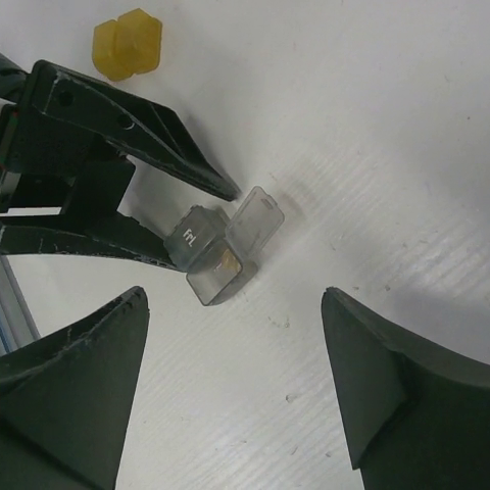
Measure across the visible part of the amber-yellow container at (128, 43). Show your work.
Physical size ≈ 6.2 cm
Edge pixels: (92, 57), (162, 34)
Apparent size = √((162 − 92)² + (57 − 34)²) = 74 px
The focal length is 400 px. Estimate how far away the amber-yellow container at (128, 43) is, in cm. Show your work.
Depth = focal length × physical size / apparent size = 400 × 6.2 / 74 = 33.5 cm
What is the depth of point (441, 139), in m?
0.199
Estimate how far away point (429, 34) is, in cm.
20.6
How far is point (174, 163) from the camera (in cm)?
23.5
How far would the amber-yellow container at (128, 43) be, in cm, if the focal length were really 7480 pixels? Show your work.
Depth = focal length × physical size / apparent size = 7480 × 6.2 / 74 = 626.7 cm
